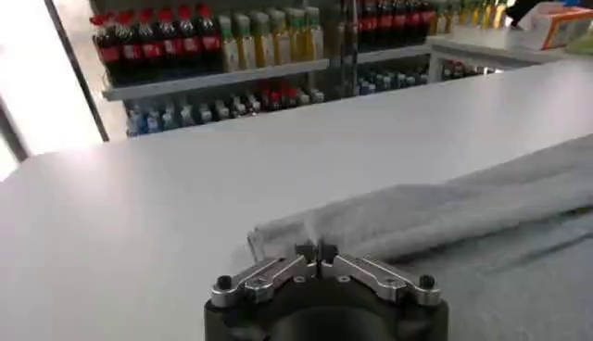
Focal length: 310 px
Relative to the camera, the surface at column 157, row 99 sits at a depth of 139 centimeters.
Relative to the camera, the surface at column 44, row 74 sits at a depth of 157 centimeters.
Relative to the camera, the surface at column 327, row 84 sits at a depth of 140 centimeters.
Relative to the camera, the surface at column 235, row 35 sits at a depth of 121 centimeters.
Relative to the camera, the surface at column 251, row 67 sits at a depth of 125 centimeters.
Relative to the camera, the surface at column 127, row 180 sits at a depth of 38 centimeters.
